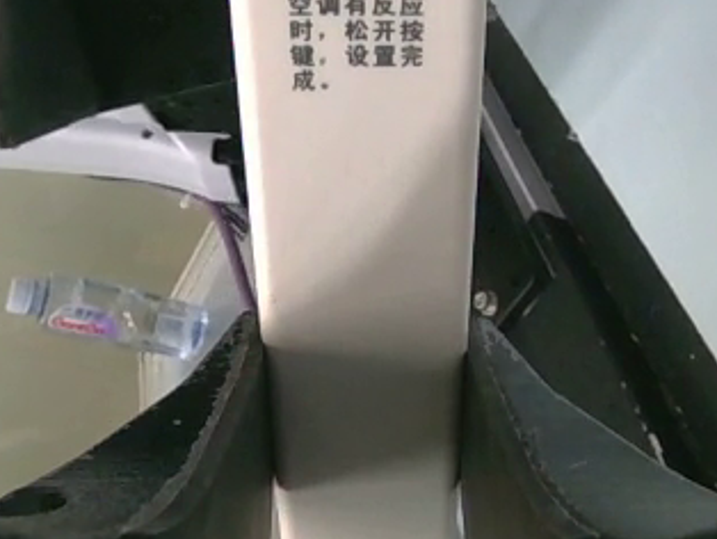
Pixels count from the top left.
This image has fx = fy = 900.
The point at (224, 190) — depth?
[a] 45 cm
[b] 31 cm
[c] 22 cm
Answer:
[a]
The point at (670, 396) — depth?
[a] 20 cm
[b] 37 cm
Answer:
[b]
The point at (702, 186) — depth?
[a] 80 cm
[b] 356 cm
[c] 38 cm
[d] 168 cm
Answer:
[c]
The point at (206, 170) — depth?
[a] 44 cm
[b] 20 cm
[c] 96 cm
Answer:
[a]
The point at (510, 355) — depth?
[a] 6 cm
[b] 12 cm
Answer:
[b]
